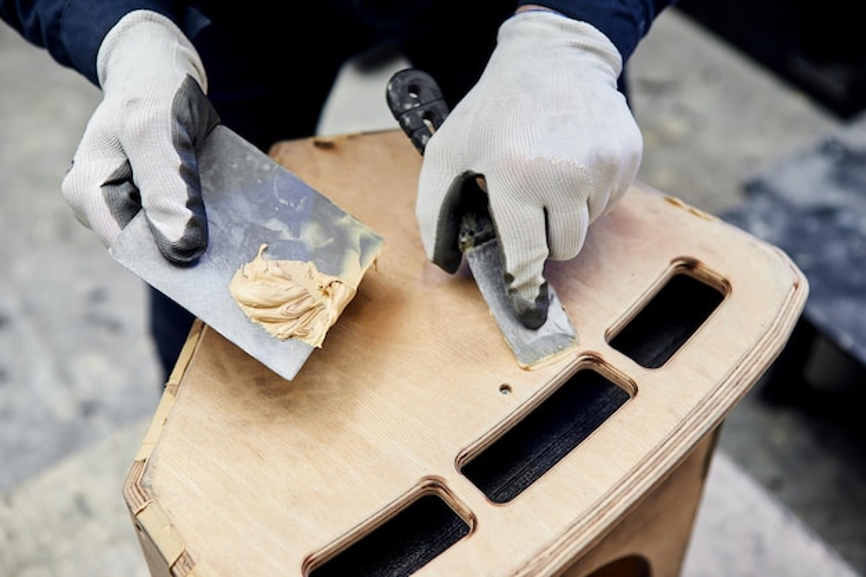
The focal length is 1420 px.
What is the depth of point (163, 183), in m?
0.914
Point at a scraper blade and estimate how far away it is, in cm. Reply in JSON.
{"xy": [240, 237], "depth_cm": 92.2}
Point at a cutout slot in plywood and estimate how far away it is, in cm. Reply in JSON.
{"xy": [544, 436], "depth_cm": 92.8}
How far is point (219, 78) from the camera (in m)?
1.105
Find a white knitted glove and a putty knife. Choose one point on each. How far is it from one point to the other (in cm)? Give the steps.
White knitted glove: pixel (533, 150), depth ≈ 91.4 cm
Putty knife: pixel (477, 229), depth ≈ 95.1 cm
Gap across the image ≈ 6.0 cm
Depth gap = 95.1 − 91.4 = 3.7 cm
Total distance = √(gap across the image² + depth gap²) = √(6.0² + 3.7²) = 7.0 cm
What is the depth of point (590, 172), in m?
0.920
